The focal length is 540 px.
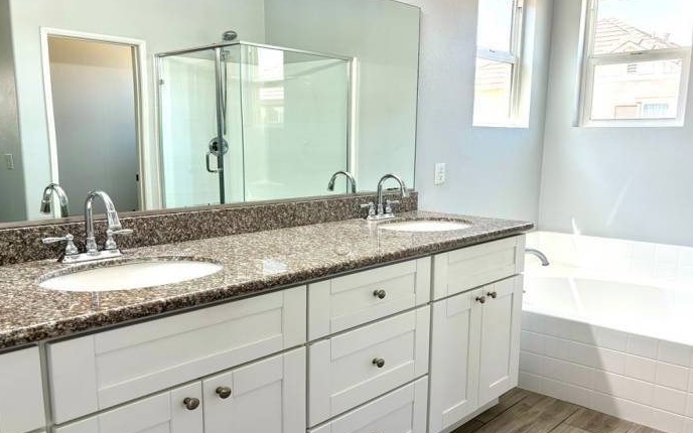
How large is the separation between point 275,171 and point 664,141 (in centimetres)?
232

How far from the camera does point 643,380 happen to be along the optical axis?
228cm

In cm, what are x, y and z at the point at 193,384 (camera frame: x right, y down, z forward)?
(-34, 38, 122)

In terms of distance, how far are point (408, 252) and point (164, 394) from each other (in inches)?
32.5

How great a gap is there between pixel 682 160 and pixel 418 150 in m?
1.60

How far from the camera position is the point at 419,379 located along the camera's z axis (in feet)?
6.07

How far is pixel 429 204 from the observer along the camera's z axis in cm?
274

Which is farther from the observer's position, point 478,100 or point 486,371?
point 478,100

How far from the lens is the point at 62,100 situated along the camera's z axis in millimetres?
1495

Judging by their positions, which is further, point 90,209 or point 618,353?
point 618,353

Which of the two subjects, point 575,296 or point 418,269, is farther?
point 575,296

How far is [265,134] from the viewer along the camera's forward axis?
6.94 feet

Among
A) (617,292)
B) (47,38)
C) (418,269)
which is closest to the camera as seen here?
(47,38)

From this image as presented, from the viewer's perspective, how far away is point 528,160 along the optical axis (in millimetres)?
3452

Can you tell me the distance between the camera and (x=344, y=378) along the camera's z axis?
1578mm

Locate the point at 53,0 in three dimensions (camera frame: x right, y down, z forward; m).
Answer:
(-0.79, -0.58, 1.47)

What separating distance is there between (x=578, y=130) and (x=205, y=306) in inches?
115

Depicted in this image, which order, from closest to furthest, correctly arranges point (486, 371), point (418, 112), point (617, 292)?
point (486, 371), point (418, 112), point (617, 292)

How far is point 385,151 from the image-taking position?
2508 mm

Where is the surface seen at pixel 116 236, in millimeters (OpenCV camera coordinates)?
(-668, 57, 1583)

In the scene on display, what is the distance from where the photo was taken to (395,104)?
8.27 feet

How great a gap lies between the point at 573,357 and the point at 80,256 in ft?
6.85

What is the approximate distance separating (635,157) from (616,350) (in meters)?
1.38
